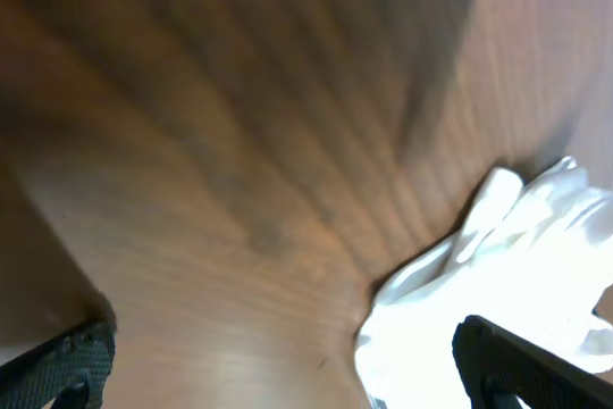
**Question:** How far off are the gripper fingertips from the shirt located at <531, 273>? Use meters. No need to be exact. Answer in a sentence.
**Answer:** It measures 0.14 m.

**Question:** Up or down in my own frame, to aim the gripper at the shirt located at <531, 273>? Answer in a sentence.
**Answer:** It's down in the gripper's frame.

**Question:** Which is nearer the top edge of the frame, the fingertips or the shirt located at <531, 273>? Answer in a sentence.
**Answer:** The shirt located at <531, 273> is nearer the top of the frame than the fingertips.

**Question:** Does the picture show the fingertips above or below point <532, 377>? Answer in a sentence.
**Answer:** In the picture, the fingertips are above point <532, 377>.

